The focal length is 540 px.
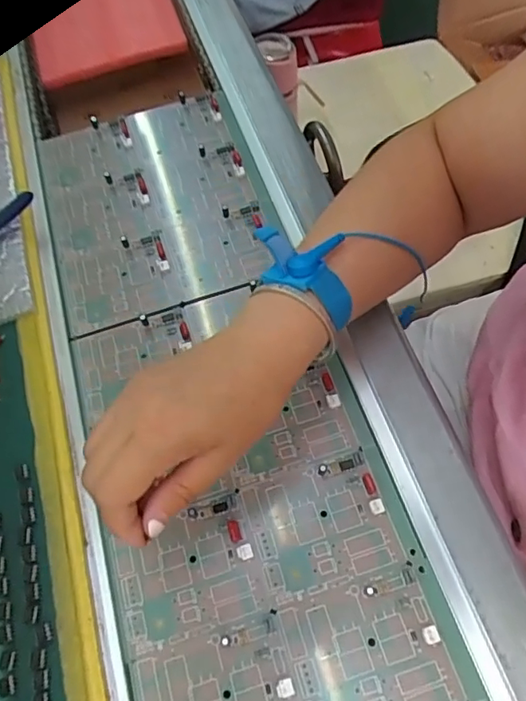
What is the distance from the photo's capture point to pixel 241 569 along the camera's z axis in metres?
0.323

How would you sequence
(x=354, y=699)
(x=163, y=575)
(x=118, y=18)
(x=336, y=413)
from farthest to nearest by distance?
(x=118, y=18)
(x=336, y=413)
(x=163, y=575)
(x=354, y=699)

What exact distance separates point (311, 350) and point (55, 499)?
18.8 cm

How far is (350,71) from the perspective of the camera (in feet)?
2.670

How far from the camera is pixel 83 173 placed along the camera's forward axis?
1.589ft

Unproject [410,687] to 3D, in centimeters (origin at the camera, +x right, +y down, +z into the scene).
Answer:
(7.9, 18.1, 29.1)

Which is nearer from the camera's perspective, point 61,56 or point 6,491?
point 6,491

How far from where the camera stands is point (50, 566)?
0.323 m

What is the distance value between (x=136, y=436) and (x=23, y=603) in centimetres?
14.3

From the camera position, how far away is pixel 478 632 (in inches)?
11.49

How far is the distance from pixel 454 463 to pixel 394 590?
82mm

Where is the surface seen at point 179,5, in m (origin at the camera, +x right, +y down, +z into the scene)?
(-0.098, -0.407, 0.640)

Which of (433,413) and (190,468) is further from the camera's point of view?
(433,413)

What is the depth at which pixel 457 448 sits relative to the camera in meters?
0.334

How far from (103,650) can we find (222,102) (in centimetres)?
46.2

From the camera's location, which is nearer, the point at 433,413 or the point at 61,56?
the point at 433,413

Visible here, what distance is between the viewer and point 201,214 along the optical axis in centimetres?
45.3

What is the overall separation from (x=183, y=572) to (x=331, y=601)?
3.51 inches

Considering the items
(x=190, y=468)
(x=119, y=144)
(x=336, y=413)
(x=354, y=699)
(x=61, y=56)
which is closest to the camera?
(x=190, y=468)

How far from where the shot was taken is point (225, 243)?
43.9 cm

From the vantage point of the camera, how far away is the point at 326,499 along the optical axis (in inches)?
13.39

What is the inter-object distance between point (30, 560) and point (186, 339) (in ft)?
0.563

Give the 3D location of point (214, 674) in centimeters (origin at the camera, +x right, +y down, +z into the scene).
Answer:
(-2.7, 17.9, 30.1)
